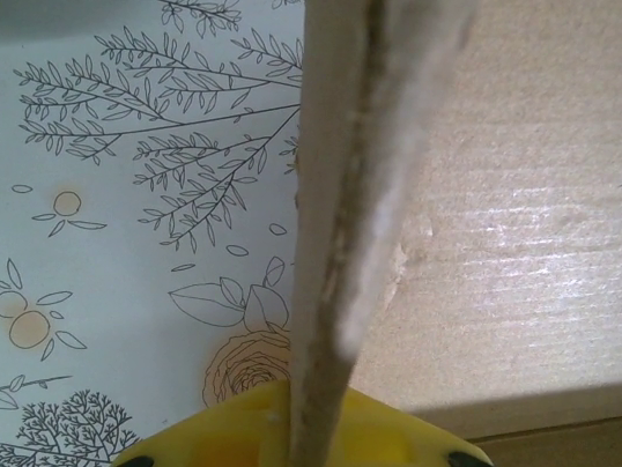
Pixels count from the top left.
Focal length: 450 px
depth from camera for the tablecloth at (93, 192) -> 5.7 inches
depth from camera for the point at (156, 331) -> 5.8 inches
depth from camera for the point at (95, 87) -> 5.7 inches
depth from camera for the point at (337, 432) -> 2.7 inches
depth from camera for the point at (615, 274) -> 6.2 inches
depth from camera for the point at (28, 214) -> 5.6 inches
